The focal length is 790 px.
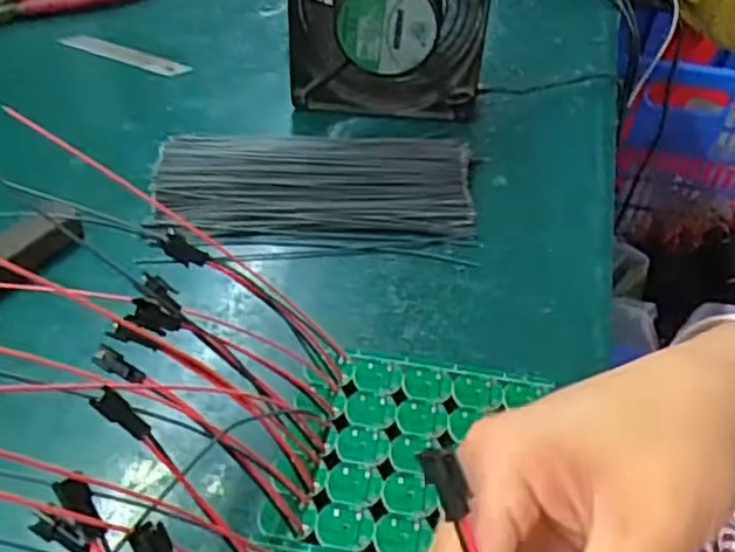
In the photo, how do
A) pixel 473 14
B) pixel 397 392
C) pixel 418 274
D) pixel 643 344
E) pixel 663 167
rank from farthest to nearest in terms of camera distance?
pixel 663 167 > pixel 643 344 > pixel 473 14 > pixel 418 274 > pixel 397 392

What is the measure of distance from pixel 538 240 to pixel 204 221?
0.183m

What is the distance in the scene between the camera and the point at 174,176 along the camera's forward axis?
0.438m

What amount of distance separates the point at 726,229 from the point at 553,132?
96.5cm

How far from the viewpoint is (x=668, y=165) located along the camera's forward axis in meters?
1.310

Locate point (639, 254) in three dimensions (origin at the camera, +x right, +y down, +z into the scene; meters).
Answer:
(0.424, -0.034, 1.225)

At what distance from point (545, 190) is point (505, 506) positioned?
305 millimetres

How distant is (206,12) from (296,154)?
0.677ft

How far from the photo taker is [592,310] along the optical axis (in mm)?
397

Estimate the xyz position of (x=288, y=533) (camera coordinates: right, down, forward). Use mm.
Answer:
(-29, 95, 290)

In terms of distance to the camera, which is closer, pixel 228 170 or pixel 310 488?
pixel 310 488

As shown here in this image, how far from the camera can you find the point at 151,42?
56.0cm

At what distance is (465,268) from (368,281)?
0.170ft

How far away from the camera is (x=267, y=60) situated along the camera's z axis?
0.563m

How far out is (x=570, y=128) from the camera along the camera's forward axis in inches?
20.72

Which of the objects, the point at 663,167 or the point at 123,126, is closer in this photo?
the point at 123,126

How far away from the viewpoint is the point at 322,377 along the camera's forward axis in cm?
33.9

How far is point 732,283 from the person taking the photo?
3.940 feet

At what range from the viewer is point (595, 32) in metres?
0.623

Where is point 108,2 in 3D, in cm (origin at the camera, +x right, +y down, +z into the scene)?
(-19.4, -20.5, 58.9)

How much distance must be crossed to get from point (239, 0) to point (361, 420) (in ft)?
1.343

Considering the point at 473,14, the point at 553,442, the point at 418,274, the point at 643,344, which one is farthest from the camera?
the point at 643,344

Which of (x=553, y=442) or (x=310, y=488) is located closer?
(x=553, y=442)
